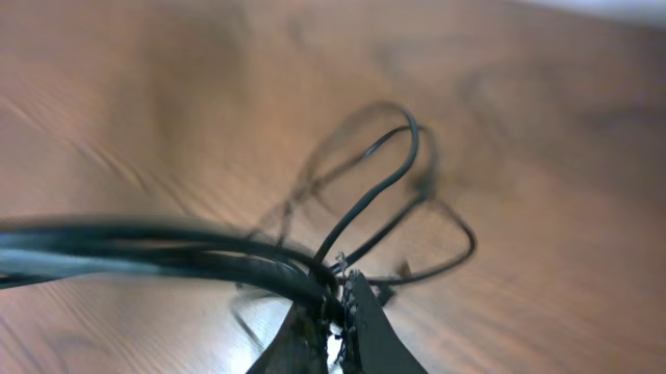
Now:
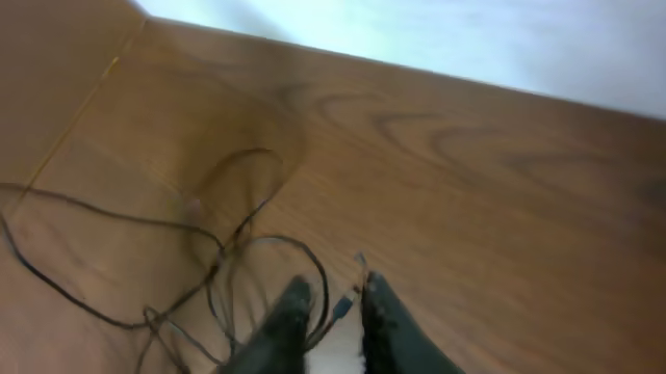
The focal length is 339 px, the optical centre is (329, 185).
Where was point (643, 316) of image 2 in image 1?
out of view
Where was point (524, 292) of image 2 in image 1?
[595, 311]
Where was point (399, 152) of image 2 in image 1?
[411, 96]
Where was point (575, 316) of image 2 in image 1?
out of view
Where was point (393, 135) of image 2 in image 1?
[403, 70]
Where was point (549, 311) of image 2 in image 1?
[632, 340]
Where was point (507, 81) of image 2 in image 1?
out of view
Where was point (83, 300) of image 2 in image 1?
out of view
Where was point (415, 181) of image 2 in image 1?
[436, 142]
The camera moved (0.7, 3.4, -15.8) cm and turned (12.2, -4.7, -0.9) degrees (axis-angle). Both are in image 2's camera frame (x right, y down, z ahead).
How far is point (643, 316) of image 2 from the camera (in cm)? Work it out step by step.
Same point in image 1: out of view, so can't triangulate
Depth by eye ≈ 33.2 cm
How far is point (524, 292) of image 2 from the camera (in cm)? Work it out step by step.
Same point in image 1: (595, 311)
Lens distortion: small
Without the rotation = (595, 311) rotated by (-12.2, 4.7, 0.9) degrees = (677, 422)
Shift in x = 677 - 524 = 153 px
Pixels from centre = 677 - 329 = 348 px
Depth = (focal length × move right - pixels from centre × move ahead) / shift = (339 × 0.7 - 348 × (-15.8)) / 153 = (237.3 - (-5498.4)) / 153 = 5735.7 / 153 = 37.5 cm
